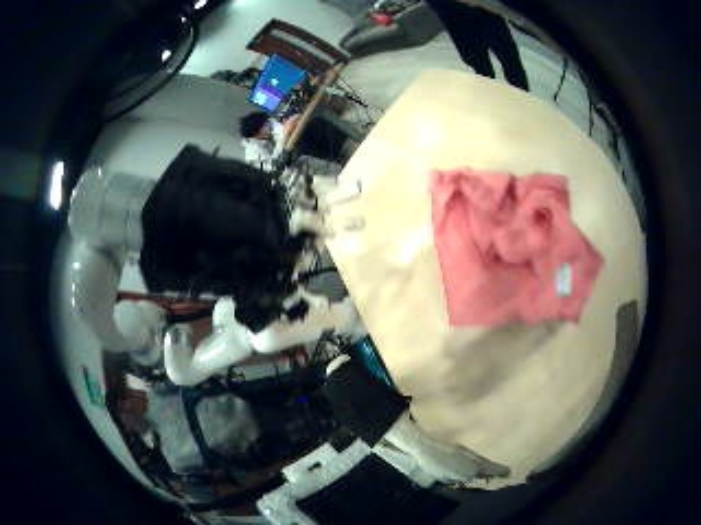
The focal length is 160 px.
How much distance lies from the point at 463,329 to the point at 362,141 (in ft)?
4.654

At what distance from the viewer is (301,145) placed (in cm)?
175.9

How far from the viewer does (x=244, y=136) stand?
1039 millimetres

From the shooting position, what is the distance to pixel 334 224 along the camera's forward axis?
0.167m

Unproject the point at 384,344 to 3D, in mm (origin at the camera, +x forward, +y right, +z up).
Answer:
(377, 99, -216)

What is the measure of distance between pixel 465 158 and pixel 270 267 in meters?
0.415

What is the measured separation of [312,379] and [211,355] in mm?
610

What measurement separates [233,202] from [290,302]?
15.4 centimetres

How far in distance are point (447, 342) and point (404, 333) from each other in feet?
0.330

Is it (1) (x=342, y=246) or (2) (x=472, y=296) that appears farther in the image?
(1) (x=342, y=246)

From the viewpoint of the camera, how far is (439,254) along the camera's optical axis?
0.233 m

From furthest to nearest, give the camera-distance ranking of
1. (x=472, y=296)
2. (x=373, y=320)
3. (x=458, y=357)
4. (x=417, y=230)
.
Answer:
(x=373, y=320) > (x=417, y=230) > (x=458, y=357) > (x=472, y=296)

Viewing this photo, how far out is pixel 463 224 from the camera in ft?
0.695

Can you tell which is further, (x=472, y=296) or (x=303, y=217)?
(x=472, y=296)

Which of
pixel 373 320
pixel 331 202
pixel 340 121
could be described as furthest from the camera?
pixel 340 121

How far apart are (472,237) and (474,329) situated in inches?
6.82

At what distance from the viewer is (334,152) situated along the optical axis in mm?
1885

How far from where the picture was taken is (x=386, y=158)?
431 mm

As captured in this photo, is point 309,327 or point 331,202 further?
point 309,327

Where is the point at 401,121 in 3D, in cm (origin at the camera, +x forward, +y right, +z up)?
(39.4, 17.4, 41.8)

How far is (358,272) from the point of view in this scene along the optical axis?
1.545 feet

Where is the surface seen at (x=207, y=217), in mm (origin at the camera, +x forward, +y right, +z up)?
(85, -89, 26)

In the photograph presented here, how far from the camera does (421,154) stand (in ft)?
1.140
